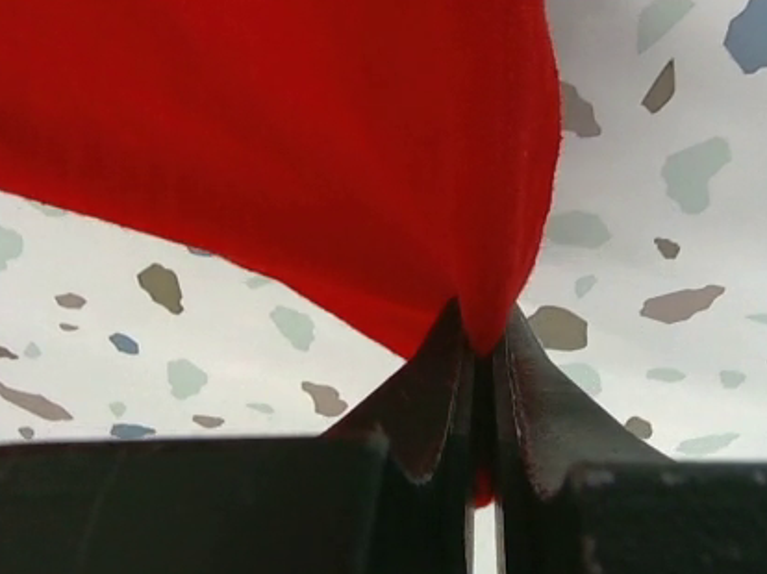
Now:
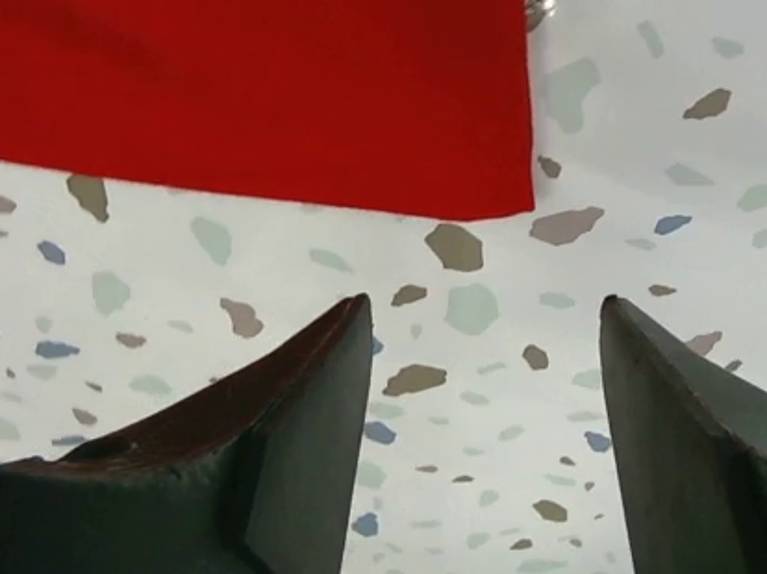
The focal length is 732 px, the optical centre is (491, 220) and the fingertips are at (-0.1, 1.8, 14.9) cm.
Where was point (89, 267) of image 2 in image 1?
[164, 356]
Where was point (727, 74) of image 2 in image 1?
out of view
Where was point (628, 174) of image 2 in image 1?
[756, 252]
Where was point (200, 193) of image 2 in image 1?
[280, 284]
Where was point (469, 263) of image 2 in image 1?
[572, 343]
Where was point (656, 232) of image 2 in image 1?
out of view
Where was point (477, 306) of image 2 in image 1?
[579, 382]
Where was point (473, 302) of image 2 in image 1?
[575, 378]
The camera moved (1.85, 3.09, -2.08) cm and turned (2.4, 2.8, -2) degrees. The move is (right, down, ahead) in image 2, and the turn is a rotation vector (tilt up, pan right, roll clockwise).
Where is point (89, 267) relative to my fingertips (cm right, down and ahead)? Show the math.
Match in image 1: (164, 356)
Lens distortion: small
Without the rotation = (164, 356) rotated by (-2.4, -2.8, 2) degrees = (112, 379)
Parallax in y = 379 - 267 = 112 px
Pixels from centre = 379 - 220 = 159 px
Depth = (focal length * move down - pixels from centre * move ahead) / parallax = (732 * 3.09 - 159 * (-2.08)) / 112 = (2261.88 - (-330.72)) / 112 = 2592.6 / 112 = 23.1 cm
Right of the camera = (x - centre x) * depth / focal length = (89 - 491) * 23.1 / 732 = -12.7 cm
Down from the camera = (y - centre y) * depth / focal length = (267 - 220) * 23.1 / 732 = 1.5 cm
From the fingertips = (right, down, depth) - fingertips = (-12.7, 1.5, 23.1) - (-0.1, 1.8, 14.9) = (-12.6, -0.3, 8.2) cm
Would closing now pinch that exact spot? no
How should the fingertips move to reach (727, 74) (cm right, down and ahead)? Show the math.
Match in image 1: out of view, so can't triangulate
Depth: about 18.7 cm
Right of the camera = (x - centre x) * depth / focal length = (727 - 491) * 18.7 / 732 = 6.0 cm
Down from the camera = (y - centre y) * depth / focal length = (74 - 220) * 18.7 / 732 = -3.7 cm
From the fingertips = (right, down, depth) - fingertips = (6.0, -3.7, 18.7) - (-0.1, 1.8, 14.9) = (6.1, -5.5, 3.8) cm
Would closing now pinch that exact spot? no
